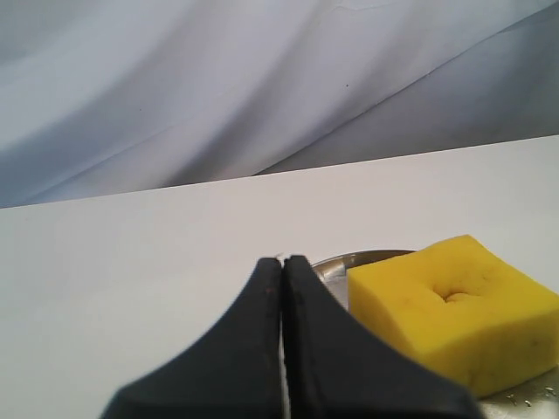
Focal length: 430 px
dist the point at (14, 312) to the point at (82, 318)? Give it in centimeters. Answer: As the crow flies, the point at (14, 312) to the point at (82, 318) is 6.6 cm.
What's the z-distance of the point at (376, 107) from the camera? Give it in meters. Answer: Relative to the camera, the point at (376, 107) sits at a depth of 0.753 m.
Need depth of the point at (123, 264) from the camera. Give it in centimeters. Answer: From the viewpoint of this photo, the point at (123, 264) is 41.7 cm away.
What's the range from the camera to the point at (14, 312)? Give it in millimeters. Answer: The point at (14, 312) lies at roughly 367 mm from the camera.
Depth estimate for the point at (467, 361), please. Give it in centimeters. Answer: The distance from the camera to the point at (467, 361) is 19.8 cm.
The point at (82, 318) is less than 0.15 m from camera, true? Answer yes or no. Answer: no
